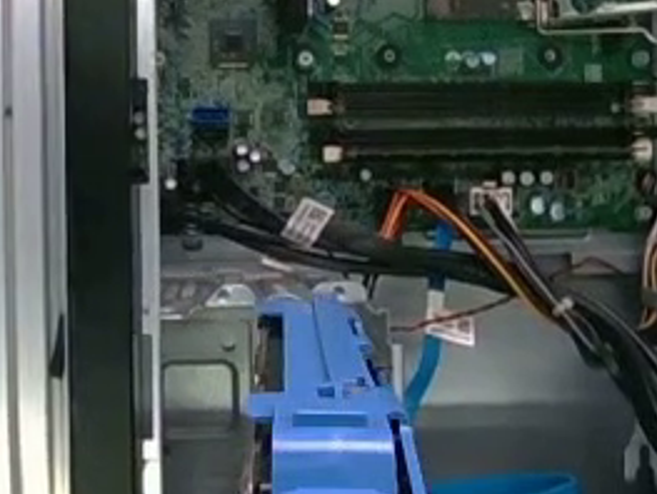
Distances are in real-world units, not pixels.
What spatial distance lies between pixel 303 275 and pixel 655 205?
17.4 cm

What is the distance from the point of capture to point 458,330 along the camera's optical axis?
41.8 centimetres

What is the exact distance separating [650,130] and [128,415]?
279mm

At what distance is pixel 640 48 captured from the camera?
465 millimetres

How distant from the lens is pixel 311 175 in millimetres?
447

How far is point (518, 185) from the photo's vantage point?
1.500ft

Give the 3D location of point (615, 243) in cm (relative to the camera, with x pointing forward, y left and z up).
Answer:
(47.5, -13.4, 0.2)

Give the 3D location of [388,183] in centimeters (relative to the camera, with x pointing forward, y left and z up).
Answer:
(44.7, -2.6, 2.9)

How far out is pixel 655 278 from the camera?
0.451m

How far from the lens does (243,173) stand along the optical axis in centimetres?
44.2

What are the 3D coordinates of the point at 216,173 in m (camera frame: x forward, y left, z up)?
(0.395, 0.045, 0.030)

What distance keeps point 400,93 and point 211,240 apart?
109mm

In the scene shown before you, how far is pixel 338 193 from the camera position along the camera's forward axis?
17.64 inches

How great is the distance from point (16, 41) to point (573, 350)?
0.992 ft

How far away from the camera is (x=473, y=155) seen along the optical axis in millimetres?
449

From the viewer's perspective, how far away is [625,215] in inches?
18.51

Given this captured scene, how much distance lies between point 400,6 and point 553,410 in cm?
20.5

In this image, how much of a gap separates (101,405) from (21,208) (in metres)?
0.194
